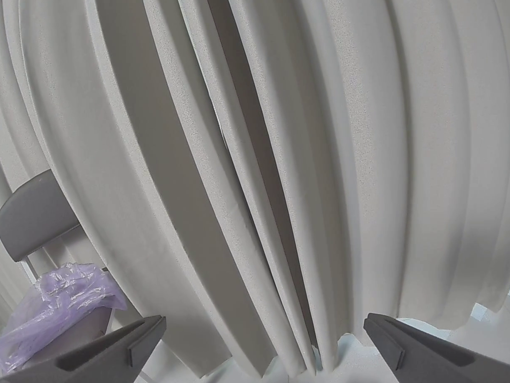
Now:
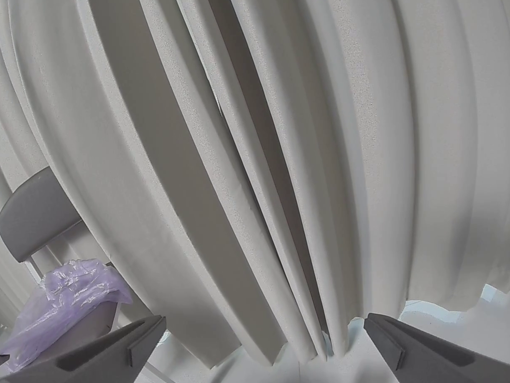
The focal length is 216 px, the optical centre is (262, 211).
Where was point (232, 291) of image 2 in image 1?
[224, 303]
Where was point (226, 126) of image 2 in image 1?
[225, 144]
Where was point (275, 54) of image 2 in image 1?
[275, 77]
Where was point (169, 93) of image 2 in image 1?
[171, 108]
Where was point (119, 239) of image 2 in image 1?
[115, 246]
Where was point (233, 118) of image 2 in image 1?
[232, 138]
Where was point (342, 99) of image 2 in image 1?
[339, 121]
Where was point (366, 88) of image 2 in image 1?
[362, 112]
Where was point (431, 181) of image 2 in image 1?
[424, 202]
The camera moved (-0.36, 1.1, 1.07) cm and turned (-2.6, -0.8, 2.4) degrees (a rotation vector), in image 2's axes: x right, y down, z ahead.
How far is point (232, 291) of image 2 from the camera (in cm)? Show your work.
In image 1: (224, 303)
Lens distortion: small
With the camera's turn undone = (224, 303) rotated by (2.6, 0.8, -2.4) degrees = (231, 293)
Disparity in y = 293 − 291 = 2 px, too small to triangulate
Estimated depth ≈ 45.5 cm
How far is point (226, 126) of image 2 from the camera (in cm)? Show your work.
In image 1: (225, 144)
Lens distortion: small
With the camera's turn undone = (225, 144) rotated by (2.6, 0.8, -2.4) degrees = (225, 135)
Disparity in y = 135 − 126 = 9 px, too small to triangulate
Estimated depth ≈ 29.0 cm
